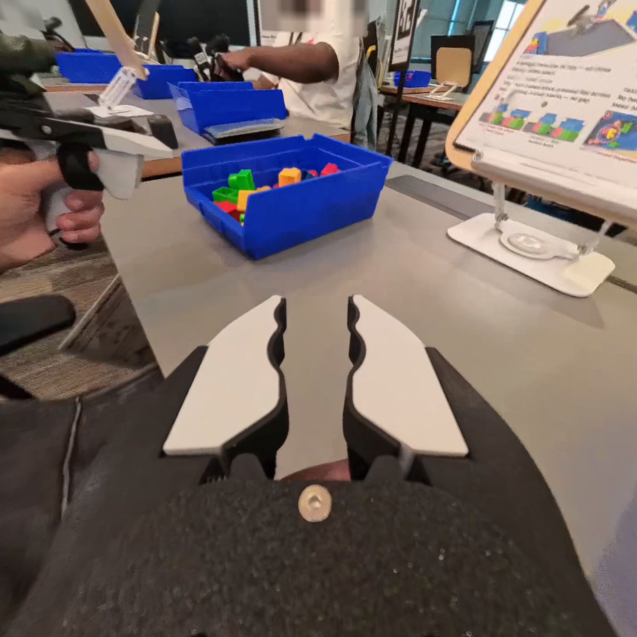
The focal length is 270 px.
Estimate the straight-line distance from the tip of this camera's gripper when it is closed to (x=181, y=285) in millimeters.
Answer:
281

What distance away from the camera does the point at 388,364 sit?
0.281ft

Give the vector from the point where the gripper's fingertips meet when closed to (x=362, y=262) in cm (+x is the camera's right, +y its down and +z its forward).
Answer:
(6.8, -7.6, 26.8)

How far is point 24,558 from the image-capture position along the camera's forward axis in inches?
7.35

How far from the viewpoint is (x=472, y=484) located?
0.183 feet

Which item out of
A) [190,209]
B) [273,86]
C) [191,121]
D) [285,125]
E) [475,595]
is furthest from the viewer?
[273,86]

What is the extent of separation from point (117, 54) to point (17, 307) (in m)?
1.179

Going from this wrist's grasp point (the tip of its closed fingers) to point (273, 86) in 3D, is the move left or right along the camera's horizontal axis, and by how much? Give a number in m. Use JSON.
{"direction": "left", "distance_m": 0.197}

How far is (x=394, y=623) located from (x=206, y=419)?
53 mm

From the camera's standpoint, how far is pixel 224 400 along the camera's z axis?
7.3cm

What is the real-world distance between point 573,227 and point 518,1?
700.5 centimetres

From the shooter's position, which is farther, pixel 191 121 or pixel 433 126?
pixel 433 126

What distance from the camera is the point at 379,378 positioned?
81mm

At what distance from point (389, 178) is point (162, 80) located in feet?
4.051

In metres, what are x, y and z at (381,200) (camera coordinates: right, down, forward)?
(0.137, -0.257, 0.584)

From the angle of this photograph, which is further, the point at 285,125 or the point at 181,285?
the point at 285,125

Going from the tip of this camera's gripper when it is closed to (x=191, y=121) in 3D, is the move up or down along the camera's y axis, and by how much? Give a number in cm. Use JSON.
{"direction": "up", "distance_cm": 56.8}

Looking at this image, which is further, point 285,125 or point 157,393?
point 285,125

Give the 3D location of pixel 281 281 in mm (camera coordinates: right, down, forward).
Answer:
(-51, -51, 371)

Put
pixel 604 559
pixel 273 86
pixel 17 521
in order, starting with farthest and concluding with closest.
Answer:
1. pixel 273 86
2. pixel 17 521
3. pixel 604 559

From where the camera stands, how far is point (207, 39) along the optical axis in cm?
298.1

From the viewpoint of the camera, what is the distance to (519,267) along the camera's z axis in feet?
1.355

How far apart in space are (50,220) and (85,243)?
3.2cm

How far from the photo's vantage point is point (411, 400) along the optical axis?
0.074 metres

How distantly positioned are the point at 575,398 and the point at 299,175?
503 millimetres

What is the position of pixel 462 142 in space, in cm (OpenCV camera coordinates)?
(21.3, -26.1, 39.5)

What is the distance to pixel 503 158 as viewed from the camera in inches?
13.97
